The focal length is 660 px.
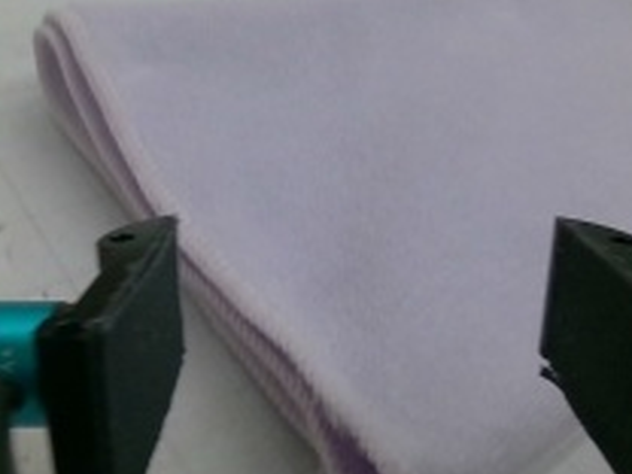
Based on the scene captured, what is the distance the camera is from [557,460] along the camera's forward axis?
0.528 feet

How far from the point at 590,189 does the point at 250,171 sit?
11.9 cm

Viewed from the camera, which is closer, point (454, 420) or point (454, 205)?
point (454, 420)

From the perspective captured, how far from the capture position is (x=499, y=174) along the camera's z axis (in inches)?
8.53

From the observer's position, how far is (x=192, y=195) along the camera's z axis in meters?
0.173

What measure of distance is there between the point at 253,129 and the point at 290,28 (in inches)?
2.17

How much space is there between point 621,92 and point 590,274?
8.50 inches

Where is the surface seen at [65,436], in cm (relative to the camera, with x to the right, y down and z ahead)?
(-2.6, 2.1, 6.8)

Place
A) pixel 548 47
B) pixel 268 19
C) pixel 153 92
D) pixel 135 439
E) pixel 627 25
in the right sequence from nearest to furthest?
1. pixel 135 439
2. pixel 153 92
3. pixel 268 19
4. pixel 548 47
5. pixel 627 25

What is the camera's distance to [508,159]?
0.735 feet

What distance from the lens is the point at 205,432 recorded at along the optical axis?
0.469ft

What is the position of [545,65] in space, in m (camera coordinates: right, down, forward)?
(0.094, -0.071, 0.273)

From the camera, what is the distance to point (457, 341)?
6.44 inches

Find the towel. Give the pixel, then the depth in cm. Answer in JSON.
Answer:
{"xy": [448, 144], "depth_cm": 22.0}

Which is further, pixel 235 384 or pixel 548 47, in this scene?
pixel 548 47

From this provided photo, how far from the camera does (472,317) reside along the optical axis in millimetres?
170

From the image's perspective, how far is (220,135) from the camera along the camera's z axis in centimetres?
18.9

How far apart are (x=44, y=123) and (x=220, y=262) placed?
0.315 ft
